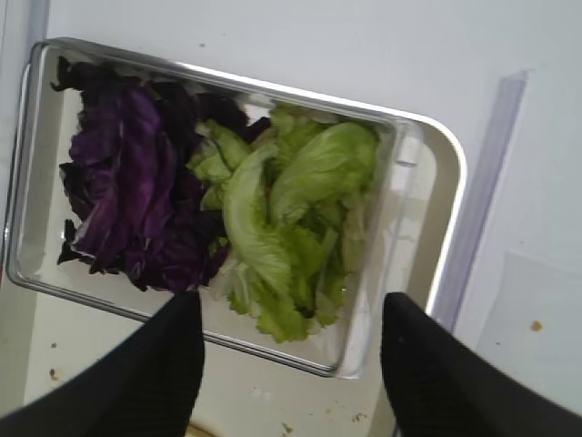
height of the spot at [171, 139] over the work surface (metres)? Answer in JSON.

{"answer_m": 0.022}

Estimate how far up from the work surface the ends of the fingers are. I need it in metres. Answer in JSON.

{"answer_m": 0.153}

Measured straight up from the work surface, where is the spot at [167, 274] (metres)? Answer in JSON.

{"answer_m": 0.026}

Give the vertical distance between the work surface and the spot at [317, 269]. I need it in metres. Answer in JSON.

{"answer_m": 0.032}

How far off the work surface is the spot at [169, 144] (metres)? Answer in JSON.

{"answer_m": 0.023}

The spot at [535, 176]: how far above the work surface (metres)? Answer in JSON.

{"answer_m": 0.000}

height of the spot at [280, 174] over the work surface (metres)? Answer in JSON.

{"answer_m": 0.029}

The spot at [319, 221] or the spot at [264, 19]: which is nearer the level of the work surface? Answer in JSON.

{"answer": "spot at [264, 19]"}

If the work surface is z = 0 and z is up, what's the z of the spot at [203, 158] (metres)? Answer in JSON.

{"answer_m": 0.030}

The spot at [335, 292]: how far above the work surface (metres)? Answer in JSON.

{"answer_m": 0.025}

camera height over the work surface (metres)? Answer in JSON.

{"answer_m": 0.267}

